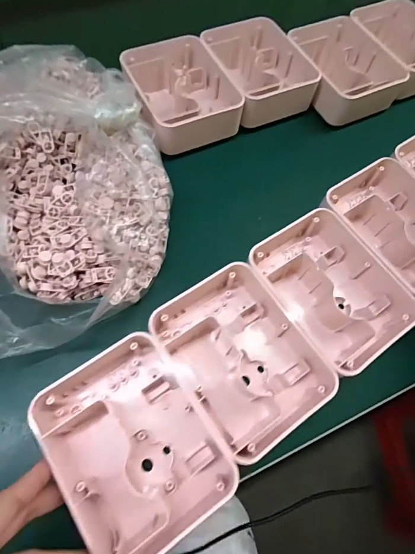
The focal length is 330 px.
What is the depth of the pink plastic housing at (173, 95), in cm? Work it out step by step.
Edge pixels: (163, 41), (210, 143)
Physical size ~ 12.7 cm
Size in pixels = sqrt((210 - 163)**2 + (143 - 41)**2) = 112 px
Distance from the camera = focal length * physical size / size in pixels = 330 * 12.7 / 112 = 37.4 cm
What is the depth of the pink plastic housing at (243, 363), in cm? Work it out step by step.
Edge pixels: (197, 283), (295, 429)
Physical size ~ 14.3 cm
Size in pixels = sqrt((295 - 197)**2 + (429 - 283)**2) = 176 px
Distance from the camera = focal length * physical size / size in pixels = 330 * 14.3 / 176 = 26.8 cm
